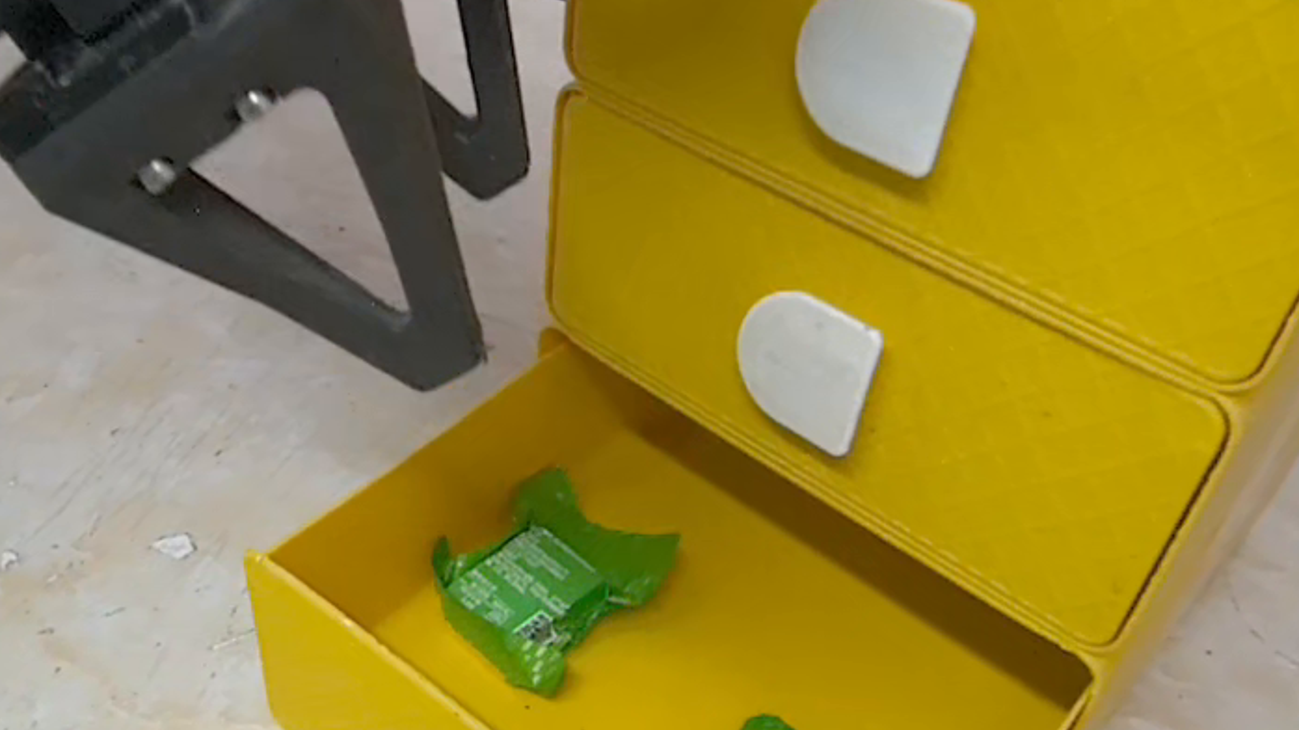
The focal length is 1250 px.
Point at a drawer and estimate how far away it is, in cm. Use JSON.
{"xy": [1030, 455], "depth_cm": 29.3}
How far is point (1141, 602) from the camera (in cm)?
29.1
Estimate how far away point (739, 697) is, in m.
0.393
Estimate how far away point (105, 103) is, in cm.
19.9
